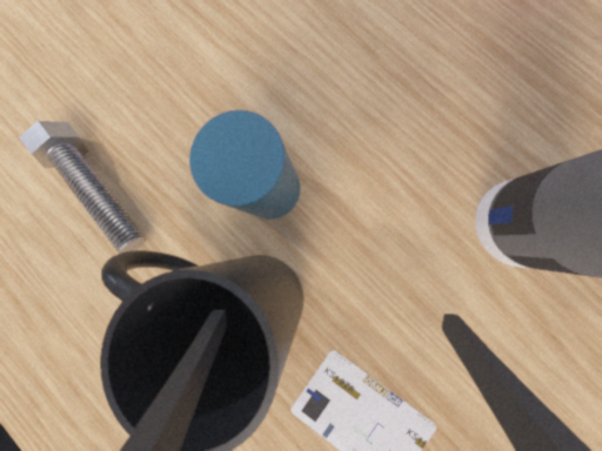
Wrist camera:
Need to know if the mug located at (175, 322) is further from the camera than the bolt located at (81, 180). No.
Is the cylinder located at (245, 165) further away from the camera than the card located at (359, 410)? No.
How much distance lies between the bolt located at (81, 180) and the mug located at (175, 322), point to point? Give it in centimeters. Approximately 13.3cm.
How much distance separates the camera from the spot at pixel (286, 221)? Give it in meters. Approximately 0.202m.
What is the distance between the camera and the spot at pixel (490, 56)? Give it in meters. Approximately 0.196m.
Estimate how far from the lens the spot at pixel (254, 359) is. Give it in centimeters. Approximately 16.6cm.
